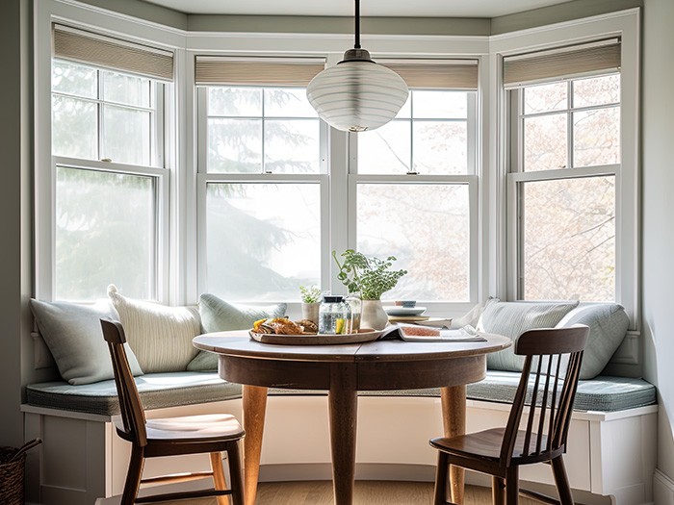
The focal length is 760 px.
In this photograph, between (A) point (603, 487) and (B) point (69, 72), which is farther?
(B) point (69, 72)

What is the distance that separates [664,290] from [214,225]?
8.09 feet

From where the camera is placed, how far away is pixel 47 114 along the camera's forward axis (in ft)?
12.3

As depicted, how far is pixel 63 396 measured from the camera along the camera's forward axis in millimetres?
3381

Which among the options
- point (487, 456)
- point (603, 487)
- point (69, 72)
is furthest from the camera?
point (69, 72)

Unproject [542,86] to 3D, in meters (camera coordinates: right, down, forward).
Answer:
(1.18, -0.96, 4.41)

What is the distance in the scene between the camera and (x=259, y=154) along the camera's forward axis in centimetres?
453

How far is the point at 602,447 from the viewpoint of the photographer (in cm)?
336

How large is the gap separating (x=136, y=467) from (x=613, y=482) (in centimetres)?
210

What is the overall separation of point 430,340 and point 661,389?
135 centimetres

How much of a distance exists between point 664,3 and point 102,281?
316 centimetres

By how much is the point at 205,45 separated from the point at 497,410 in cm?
262

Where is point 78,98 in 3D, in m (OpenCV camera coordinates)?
(-1.36, -0.81, 4.03)

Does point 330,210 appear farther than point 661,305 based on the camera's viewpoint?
Yes

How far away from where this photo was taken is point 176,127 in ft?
14.5

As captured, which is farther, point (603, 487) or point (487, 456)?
point (603, 487)

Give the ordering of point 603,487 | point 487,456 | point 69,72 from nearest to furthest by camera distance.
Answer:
point 487,456, point 603,487, point 69,72

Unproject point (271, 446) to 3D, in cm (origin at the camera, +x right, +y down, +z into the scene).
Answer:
(-34, 100, 395)

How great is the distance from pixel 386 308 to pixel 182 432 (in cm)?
160

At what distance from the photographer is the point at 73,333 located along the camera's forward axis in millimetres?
3594

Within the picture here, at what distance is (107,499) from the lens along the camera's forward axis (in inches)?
136

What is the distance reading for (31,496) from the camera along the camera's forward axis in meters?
3.49

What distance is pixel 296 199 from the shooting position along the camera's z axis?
4535 millimetres
